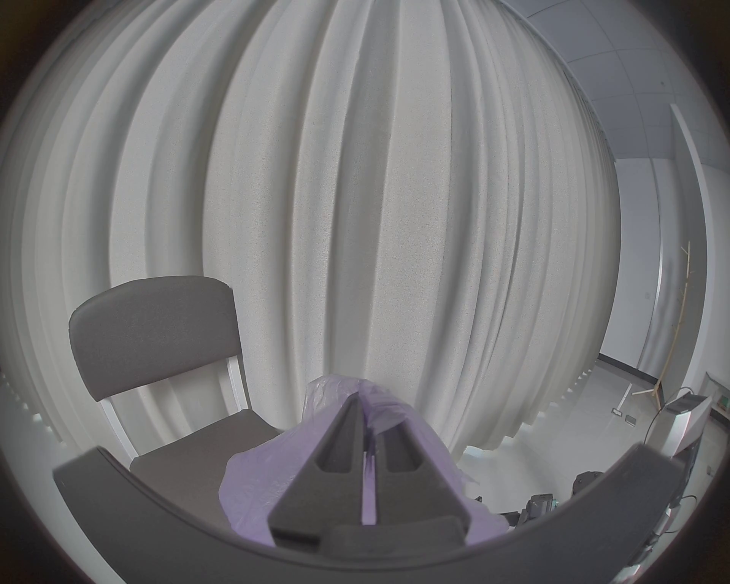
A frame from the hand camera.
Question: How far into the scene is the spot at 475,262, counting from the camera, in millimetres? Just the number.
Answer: 392

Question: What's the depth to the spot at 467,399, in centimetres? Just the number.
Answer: 46.5

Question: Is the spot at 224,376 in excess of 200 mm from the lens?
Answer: Yes

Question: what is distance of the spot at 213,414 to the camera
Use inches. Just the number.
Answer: 17.0

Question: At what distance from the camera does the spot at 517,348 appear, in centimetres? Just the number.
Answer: 63.1

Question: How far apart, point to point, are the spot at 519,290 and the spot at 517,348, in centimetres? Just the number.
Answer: 26.6

